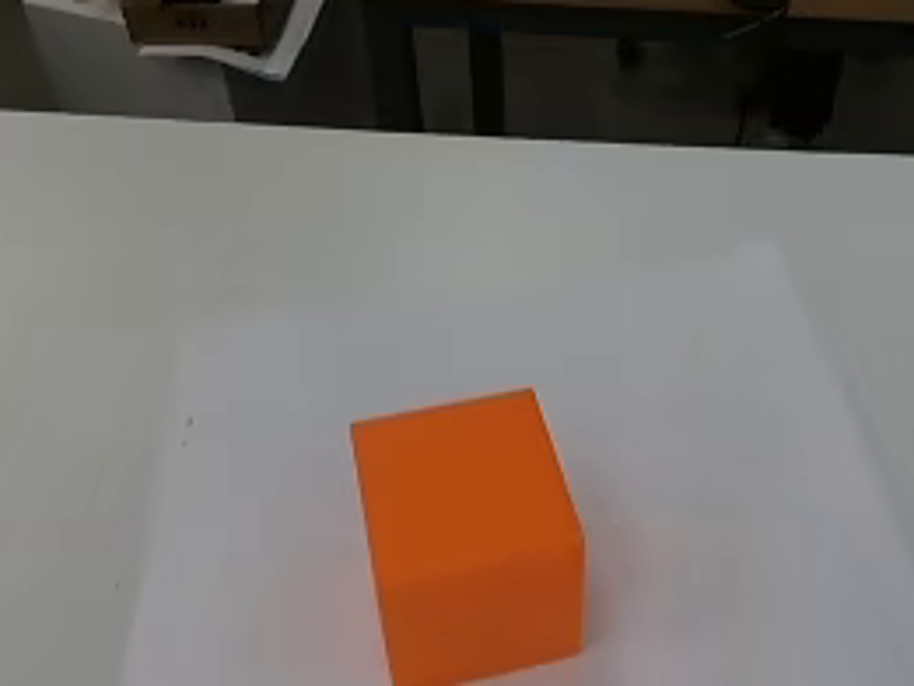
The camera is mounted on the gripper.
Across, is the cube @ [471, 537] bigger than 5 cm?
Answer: yes
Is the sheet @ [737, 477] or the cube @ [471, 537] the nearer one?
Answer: cube
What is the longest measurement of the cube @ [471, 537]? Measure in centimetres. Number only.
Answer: 11.8
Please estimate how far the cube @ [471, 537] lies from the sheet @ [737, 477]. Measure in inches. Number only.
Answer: 6.9
